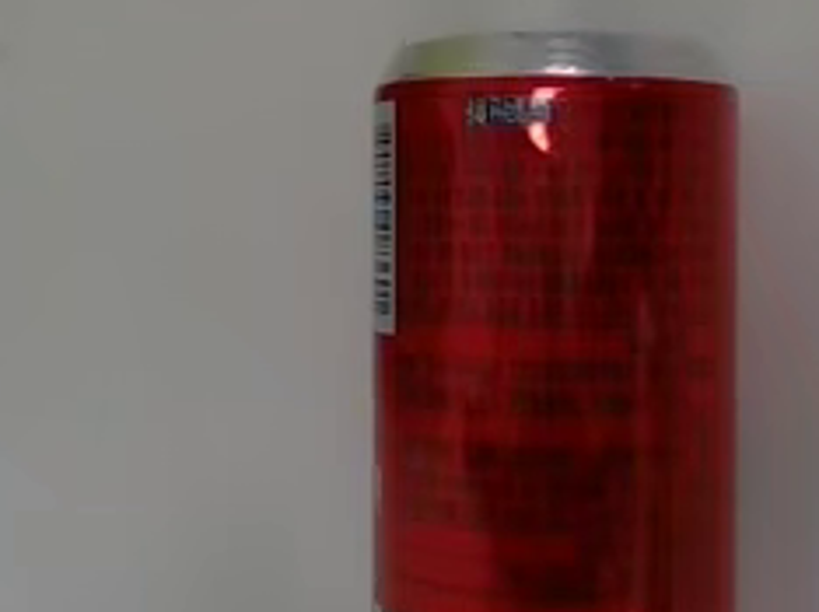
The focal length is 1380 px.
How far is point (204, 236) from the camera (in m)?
0.262
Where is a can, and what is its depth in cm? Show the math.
Position in the image: (551, 431)
Opposite edges: (376, 435), (736, 435)
Apparent span = 736 − 376 = 360 px
Actual span ≈ 4.9 cm
Depth = focal length × actual span ÷ apparent span = 1380 × 4.9 ÷ 360 = 18.8 cm
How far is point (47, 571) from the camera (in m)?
0.282
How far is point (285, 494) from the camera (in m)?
0.252
